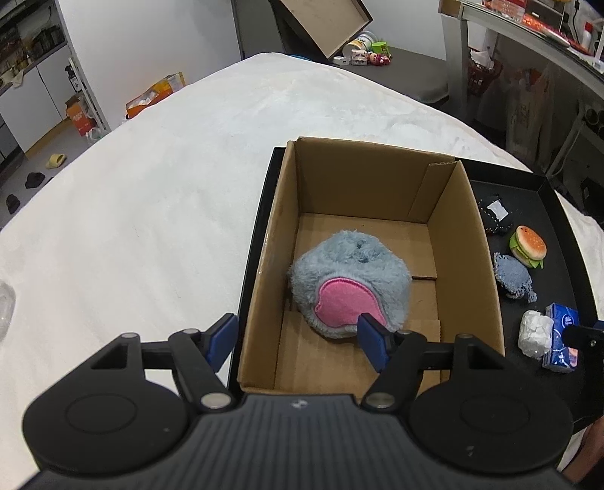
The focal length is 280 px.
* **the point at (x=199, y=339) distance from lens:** 98 mm
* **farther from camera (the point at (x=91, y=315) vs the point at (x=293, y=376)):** the point at (x=91, y=315)
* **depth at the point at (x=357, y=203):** 279 mm
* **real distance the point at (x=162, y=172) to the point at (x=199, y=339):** 372 mm
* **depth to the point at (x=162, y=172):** 389 mm
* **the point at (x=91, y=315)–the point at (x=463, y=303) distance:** 383 mm
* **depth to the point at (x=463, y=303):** 186 mm
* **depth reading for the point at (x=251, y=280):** 247 mm
